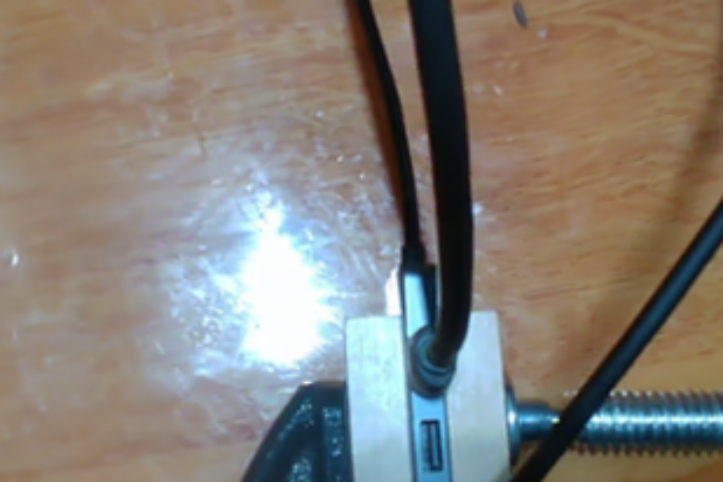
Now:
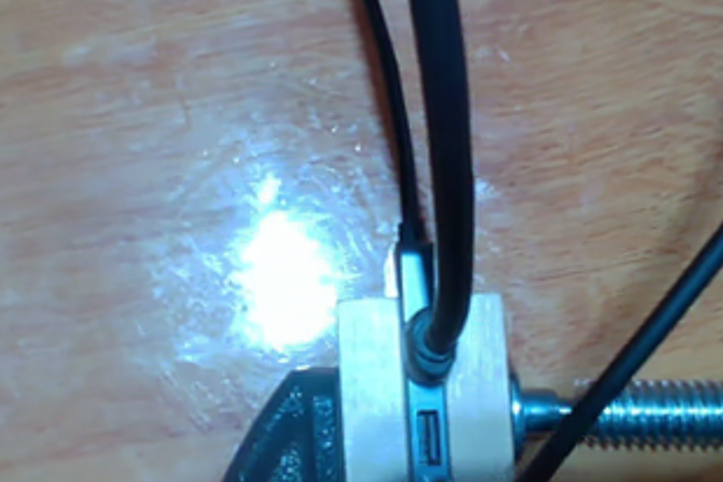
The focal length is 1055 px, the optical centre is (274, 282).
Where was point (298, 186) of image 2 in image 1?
[306, 211]
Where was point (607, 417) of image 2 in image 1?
[595, 425]
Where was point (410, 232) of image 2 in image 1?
[412, 255]
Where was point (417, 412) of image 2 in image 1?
[420, 422]
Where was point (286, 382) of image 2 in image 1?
[297, 395]
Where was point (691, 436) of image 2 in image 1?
[674, 442]
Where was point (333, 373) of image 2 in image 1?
[341, 385]
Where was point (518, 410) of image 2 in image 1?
[513, 419]
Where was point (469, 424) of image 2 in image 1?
[468, 433]
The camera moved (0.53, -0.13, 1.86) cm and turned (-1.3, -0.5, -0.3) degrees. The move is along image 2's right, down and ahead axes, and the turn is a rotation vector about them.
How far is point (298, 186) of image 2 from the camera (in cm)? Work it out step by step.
Same point in image 1: (306, 211)
Lens distortion: small
Corrected for the turn = (306, 211) rotated by (1.3, 0.5, 0.3) degrees = (316, 187)
Shift in x = 316 − 298 = 18 px
Pixels from centre = 316 − 274 = 42 px
Depth = (focal length × move right − pixels from centre × move ahead) ÷ shift = (1055 × 0.53 − 42 × 1.86) ÷ 18 = (559.15 − 78.12) ÷ 18 = 481.03 ÷ 18 = 26.7 cm
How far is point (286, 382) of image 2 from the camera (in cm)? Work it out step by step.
Same point in image 1: (297, 395)
Lens distortion: small
Corrected for the turn = (297, 395) rotated by (1.3, 0.5, 0.3) degrees = (306, 371)
Shift in x = 306 − 286 = 20 px
Pixels from centre = 306 − 274 = 32 px
Depth = (focal length × move right − pixels from centre × move ahead) ÷ shift = (1055 × 0.53 − 32 × 1.86) ÷ 20 = (559.15 − 59.52) ÷ 20 = 499.63 ÷ 20 = 25.0 cm
